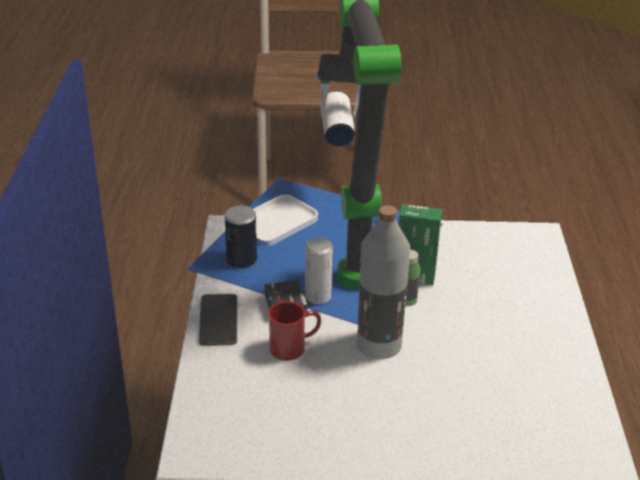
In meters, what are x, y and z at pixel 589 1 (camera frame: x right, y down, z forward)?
(1.384, -1.225, 5.126)

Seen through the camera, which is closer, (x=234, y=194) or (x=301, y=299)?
(x=301, y=299)

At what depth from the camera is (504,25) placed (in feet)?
16.71

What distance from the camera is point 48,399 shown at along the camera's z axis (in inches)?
74.39

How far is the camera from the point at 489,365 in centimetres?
188.5

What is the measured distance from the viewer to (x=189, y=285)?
3.31 meters

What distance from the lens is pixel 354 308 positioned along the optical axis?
2.01 metres

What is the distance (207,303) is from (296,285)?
183 millimetres

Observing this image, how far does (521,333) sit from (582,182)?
204.7cm

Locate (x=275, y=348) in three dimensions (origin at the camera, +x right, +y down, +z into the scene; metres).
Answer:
(-0.084, 0.204, 1.878)

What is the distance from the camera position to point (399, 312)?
1843mm

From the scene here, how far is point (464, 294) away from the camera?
2.06 meters

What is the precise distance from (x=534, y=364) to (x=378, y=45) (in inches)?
26.29

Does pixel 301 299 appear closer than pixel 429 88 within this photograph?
Yes

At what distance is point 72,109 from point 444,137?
236.2 cm

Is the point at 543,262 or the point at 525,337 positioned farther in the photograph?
the point at 543,262

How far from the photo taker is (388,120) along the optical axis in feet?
13.95

